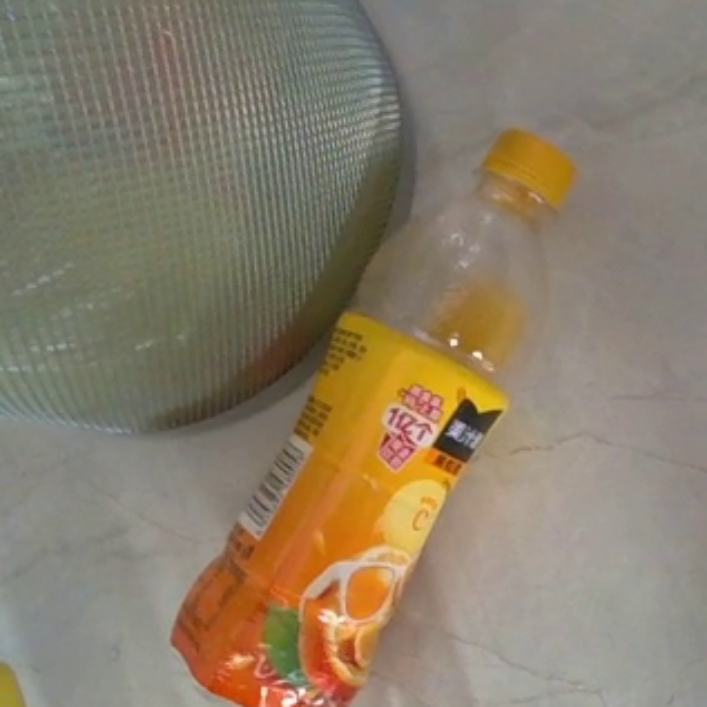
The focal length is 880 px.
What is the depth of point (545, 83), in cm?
34.1
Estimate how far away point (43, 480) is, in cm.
37.4
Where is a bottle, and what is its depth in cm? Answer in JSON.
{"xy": [282, 621], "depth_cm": 26.3}
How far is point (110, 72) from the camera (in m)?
0.19
